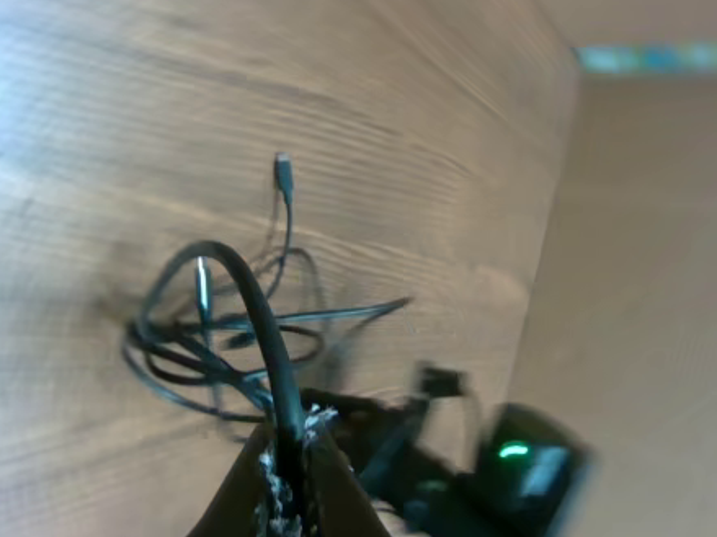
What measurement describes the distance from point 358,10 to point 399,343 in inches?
14.46

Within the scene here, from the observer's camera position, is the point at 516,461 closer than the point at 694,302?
Yes

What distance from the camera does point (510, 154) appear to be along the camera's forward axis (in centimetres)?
77.5

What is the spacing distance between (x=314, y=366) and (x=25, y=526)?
0.909 ft

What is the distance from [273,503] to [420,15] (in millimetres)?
558

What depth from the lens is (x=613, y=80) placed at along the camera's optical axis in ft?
3.062

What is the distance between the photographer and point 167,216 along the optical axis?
0.361 m

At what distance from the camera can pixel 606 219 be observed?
36.32 inches

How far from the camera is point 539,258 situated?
0.962 meters

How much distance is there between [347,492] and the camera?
69 mm

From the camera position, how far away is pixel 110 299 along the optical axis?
0.340 metres

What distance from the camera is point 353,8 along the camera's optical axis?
46.4cm

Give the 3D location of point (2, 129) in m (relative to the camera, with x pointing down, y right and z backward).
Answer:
(-0.076, -0.194, -0.269)

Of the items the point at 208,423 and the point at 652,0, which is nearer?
the point at 208,423

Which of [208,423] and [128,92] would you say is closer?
[128,92]

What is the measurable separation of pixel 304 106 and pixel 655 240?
0.680 m

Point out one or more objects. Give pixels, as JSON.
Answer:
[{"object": "cable strand", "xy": [260, 320]}]

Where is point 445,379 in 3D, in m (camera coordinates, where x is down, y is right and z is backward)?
(0.098, 0.075, -0.480)
